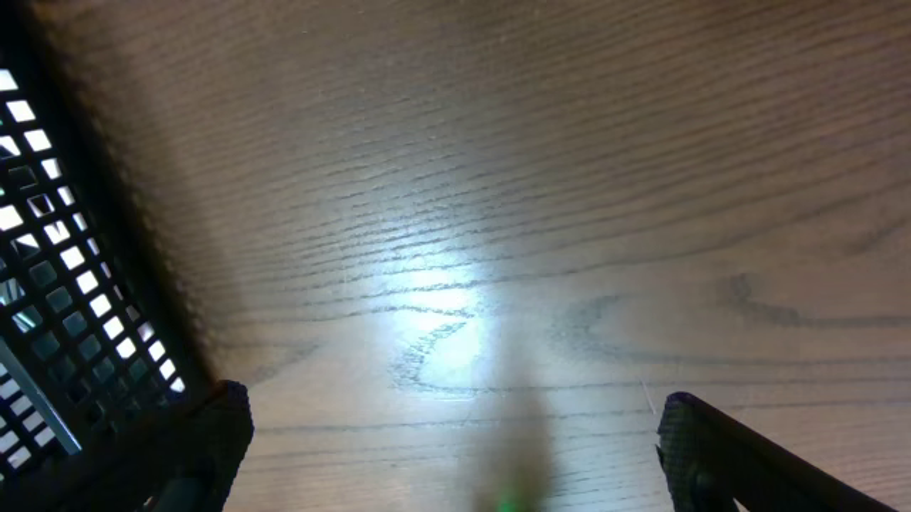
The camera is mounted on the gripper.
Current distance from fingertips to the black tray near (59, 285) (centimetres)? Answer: around 19 centimeters
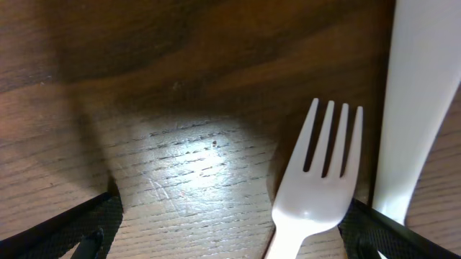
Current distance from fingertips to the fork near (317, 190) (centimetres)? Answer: around 4 centimeters
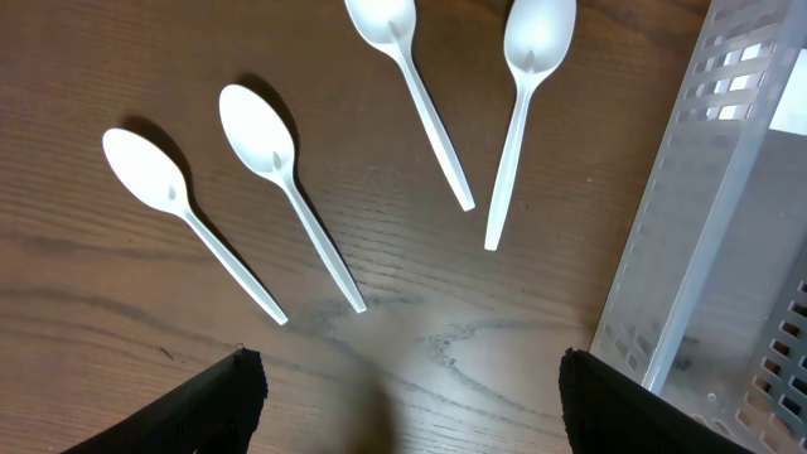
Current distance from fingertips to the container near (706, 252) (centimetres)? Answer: around 16 centimeters
